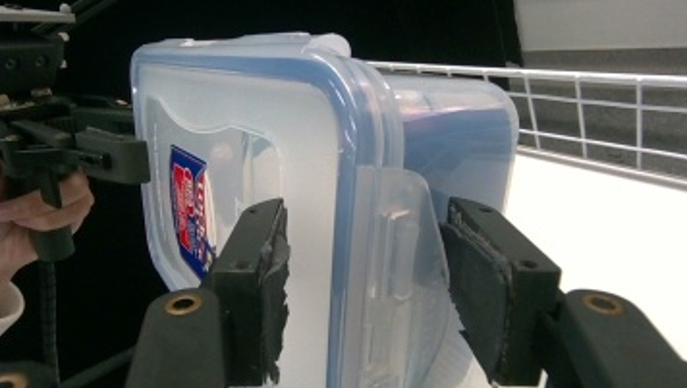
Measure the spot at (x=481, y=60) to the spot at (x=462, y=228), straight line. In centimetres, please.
150.2 centimeters
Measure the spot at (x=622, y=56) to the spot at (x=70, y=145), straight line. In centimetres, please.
190.4 centimeters
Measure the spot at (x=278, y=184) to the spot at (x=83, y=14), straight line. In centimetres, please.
106.2 centimeters
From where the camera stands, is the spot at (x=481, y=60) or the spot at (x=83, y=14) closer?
I'd say the spot at (x=83, y=14).
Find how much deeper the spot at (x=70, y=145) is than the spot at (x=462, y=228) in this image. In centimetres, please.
It's 10.7 centimeters farther away.
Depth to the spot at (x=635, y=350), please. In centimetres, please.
I'd estimate 6.3 centimeters.
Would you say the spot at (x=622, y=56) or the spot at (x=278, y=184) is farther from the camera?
Probably the spot at (x=622, y=56).
